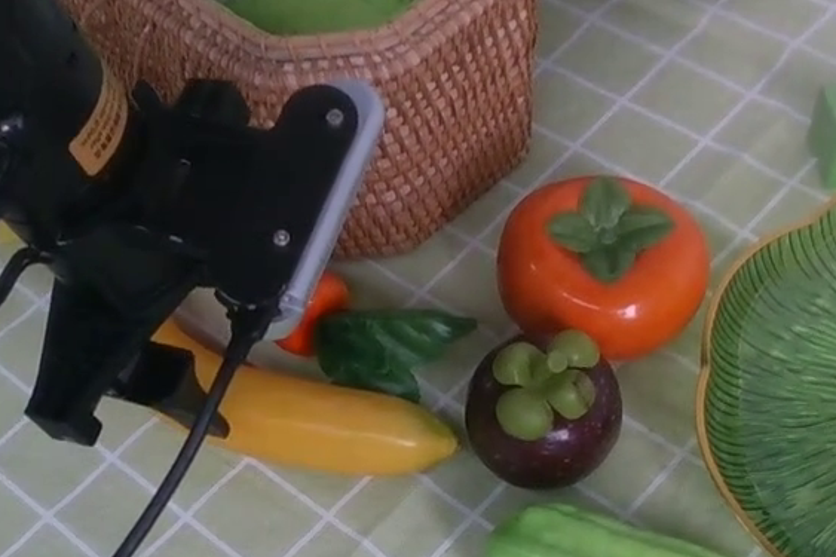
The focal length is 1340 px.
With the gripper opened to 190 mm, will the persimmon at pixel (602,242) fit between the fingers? Yes
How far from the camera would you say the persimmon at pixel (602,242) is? 555 mm
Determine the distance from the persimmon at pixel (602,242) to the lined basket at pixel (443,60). 100 mm
